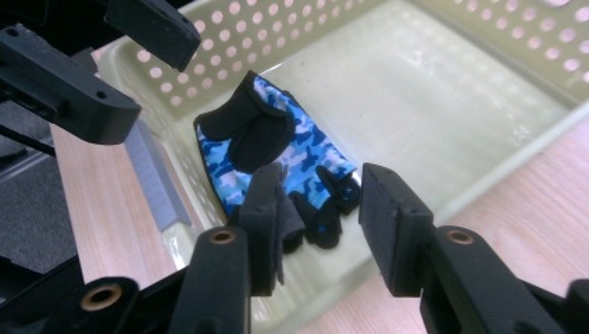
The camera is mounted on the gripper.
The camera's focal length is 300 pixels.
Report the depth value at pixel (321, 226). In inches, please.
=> I'd estimate 7.6 inches.
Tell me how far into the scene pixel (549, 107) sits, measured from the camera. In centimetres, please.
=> Somewhere near 22.6 centimetres.
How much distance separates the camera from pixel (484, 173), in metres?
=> About 0.210 metres.
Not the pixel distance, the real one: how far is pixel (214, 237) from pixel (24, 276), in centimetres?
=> Roughly 55.4 centimetres in a straight line.
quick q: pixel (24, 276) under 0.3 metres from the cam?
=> Nope
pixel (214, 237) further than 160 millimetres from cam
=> Nope
